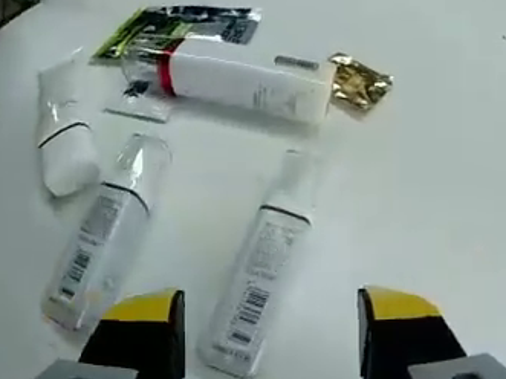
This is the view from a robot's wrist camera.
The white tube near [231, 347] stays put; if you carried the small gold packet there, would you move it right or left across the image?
left
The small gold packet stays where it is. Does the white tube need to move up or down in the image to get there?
up
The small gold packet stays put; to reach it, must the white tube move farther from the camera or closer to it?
farther
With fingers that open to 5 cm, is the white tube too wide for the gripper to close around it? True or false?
false
